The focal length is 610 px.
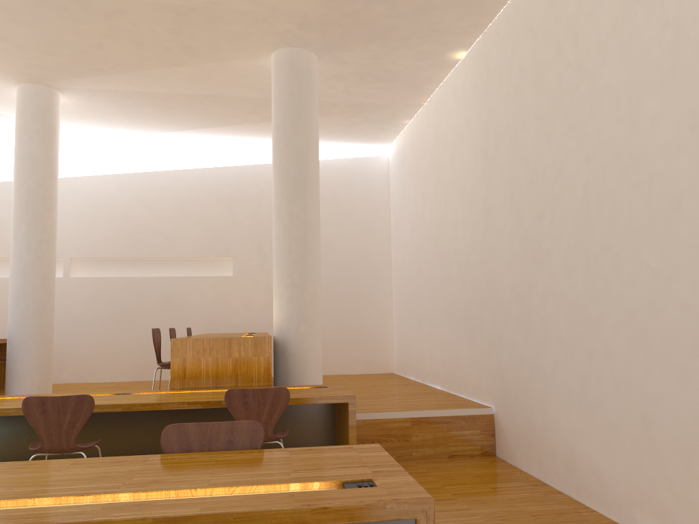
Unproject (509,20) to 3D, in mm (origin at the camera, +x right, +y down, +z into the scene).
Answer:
(1201, -1811, 4542)

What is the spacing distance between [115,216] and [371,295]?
366 centimetres

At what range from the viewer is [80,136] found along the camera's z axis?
26.3 ft

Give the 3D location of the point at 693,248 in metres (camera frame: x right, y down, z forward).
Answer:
(1.49, -0.06, 2.63)

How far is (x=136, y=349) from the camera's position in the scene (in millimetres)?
8016

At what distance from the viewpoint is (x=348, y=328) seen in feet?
27.7

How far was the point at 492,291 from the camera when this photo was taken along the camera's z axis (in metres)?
4.90

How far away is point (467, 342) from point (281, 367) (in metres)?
1.69

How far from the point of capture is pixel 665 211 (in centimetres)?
281

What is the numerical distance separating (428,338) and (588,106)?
3.78m

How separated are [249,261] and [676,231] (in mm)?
6303

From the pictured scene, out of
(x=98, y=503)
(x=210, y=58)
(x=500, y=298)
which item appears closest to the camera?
(x=98, y=503)

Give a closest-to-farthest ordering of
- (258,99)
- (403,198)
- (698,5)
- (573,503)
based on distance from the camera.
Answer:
(698,5)
(573,503)
(258,99)
(403,198)

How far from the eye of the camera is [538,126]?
4072 mm

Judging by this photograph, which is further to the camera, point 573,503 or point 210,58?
point 210,58

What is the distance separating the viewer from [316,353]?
521 centimetres

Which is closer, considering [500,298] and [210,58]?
[500,298]

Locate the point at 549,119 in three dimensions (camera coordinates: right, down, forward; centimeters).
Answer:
(130, -93, 392)

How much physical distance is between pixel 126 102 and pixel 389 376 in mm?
4607

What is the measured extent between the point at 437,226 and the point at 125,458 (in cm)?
471

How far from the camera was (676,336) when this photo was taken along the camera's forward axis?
2.74m

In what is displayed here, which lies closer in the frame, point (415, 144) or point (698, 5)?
point (698, 5)

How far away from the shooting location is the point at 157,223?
8228 mm
